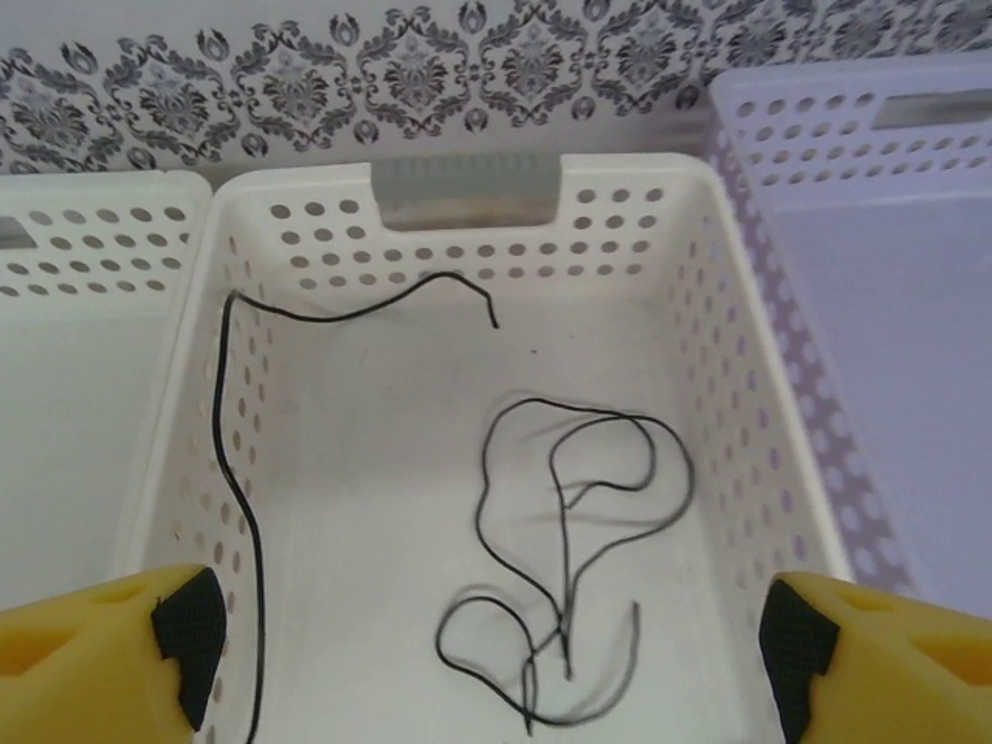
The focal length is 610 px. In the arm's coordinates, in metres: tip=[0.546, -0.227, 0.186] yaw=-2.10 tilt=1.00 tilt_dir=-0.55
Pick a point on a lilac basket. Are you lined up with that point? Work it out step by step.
Lilac basket: pixel (856, 169)
Where the gripper would land if lowered vertically: (476, 687)
Gap right in the image: about 0.201 m
Gap up in the image: about 0.247 m
Image right, in the arm's axes = (cos(yaw), sin(yaw)) = (cos(-2.10), sin(-2.10)) = (-0.505, -0.863)
Image up, in the arm's axes = (-sin(yaw), cos(yaw)) = (0.863, -0.505)
Move = gap right * image right + gap up * image up = 0.201 * (-0.505, -0.863) + 0.247 * (0.863, -0.505) = (0.112, -0.298) m
New position = tip + move = (0.546, -0.227) + (0.112, -0.298) = (0.658, -0.525) m
Length of the move = sqrt(0.112^2 + (-0.298)^2) = 0.318 m
Lined up (within 0.02 m)? 0.318 >= 0.02, so no
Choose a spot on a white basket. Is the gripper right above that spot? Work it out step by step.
White basket: pixel (628, 306)
Where the gripper would land if lowered vertically: (476, 687)
Gap right in the image: about 0.075 m
Gap up in the image: about 0.175 m
Image right, in the arm's axes = (cos(yaw), sin(yaw)) = (cos(-2.10), sin(-2.10)) = (-0.505, -0.863)
Image up, in the arm's axes = (-sin(yaw), cos(yaw)) = (0.863, -0.505)
Move = gap right * image right + gap up * image up = 0.075 * (-0.505, -0.863) + 0.175 * (0.863, -0.505) = (0.113, -0.153) m
New position = tip + move = (0.546, -0.227) + (0.113, -0.153) = (0.659, -0.380) m
Length of the move = sqrt(0.113^2 + (-0.153)^2) = 0.190 m
Lined up (within 0.02 m)? 0.190 >= 0.02, so no
